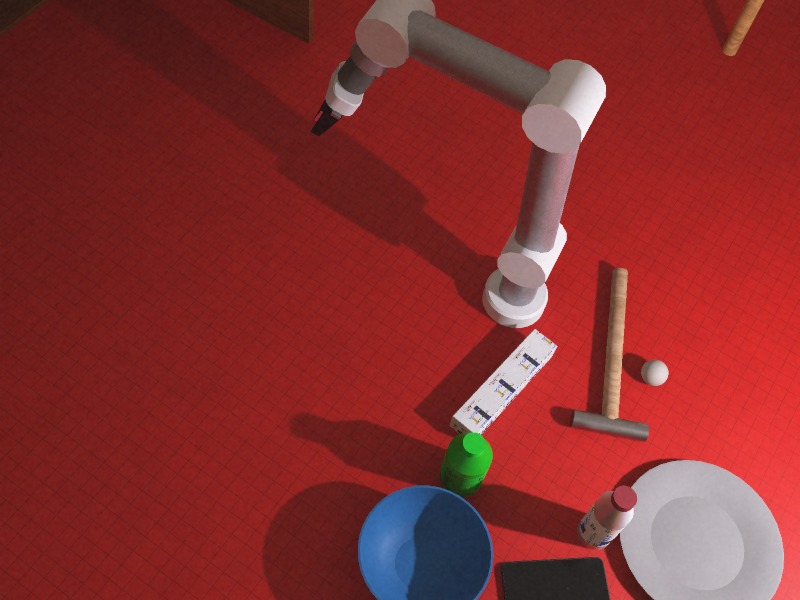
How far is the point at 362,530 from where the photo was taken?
1.22 metres

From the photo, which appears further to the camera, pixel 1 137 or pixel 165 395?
pixel 1 137

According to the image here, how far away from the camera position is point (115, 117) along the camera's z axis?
5.280 feet

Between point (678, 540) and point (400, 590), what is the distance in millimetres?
395

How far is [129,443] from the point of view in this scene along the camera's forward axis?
1316 millimetres

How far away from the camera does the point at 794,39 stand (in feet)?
6.08

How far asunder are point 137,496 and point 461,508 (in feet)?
1.44

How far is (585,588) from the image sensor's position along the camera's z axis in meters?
1.26

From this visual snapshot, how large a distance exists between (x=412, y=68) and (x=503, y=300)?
20.74 inches

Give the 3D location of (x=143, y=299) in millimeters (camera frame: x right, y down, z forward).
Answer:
(-391, -1, 1434)

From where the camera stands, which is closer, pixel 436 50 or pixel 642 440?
pixel 436 50

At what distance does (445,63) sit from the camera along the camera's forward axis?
1156 mm

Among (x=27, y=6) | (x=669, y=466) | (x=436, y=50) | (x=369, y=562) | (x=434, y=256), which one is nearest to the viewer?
(x=436, y=50)

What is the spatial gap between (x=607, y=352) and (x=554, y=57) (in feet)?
2.08

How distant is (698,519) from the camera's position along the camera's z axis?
52.16 inches

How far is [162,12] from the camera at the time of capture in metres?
1.75

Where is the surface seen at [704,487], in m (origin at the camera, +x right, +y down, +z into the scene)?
(0.435, 0.268, 1.345)
